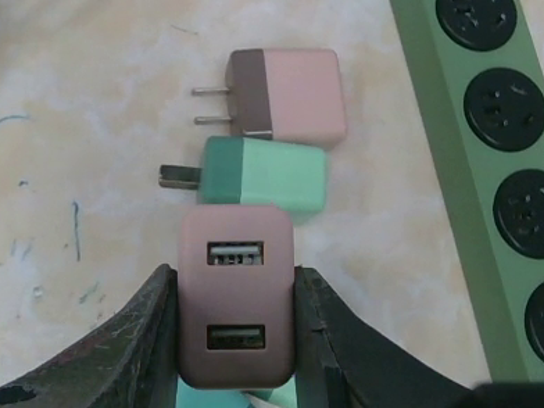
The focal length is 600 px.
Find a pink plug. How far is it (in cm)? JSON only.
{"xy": [236, 337], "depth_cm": 12.7}
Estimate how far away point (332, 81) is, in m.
0.244
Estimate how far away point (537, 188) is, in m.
0.244
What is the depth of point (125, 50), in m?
0.263
